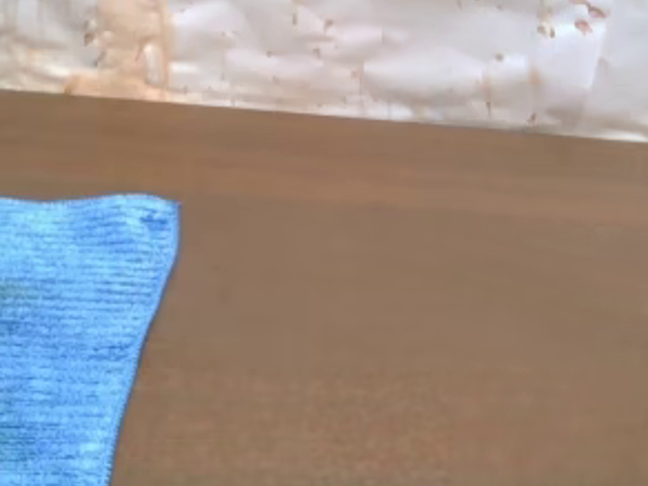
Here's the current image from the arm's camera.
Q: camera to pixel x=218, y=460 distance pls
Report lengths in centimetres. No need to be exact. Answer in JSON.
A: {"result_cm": 31}
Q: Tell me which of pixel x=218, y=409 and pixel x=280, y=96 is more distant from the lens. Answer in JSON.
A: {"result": "pixel x=280, y=96"}
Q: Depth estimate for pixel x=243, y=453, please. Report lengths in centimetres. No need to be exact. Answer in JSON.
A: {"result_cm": 31}
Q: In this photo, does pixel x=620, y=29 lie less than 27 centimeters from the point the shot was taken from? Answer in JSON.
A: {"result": false}
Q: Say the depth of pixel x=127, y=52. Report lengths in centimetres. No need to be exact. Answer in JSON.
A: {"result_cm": 59}
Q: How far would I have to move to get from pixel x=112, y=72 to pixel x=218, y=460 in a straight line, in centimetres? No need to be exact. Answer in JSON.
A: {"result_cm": 40}
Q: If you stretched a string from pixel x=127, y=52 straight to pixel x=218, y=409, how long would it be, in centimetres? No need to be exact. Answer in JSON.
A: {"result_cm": 37}
